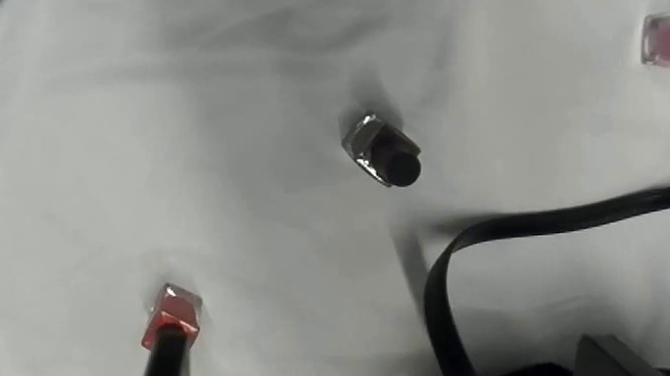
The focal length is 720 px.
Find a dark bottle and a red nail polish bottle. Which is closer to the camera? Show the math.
Dark bottle: at (376, 145), depth ≈ 38.2 cm
Red nail polish bottle: at (174, 313), depth ≈ 44.5 cm
Comparison: 38.2 < 44.5
Closer: dark bottle
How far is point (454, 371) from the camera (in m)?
0.358
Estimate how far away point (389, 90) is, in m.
0.412
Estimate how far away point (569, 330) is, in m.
0.466
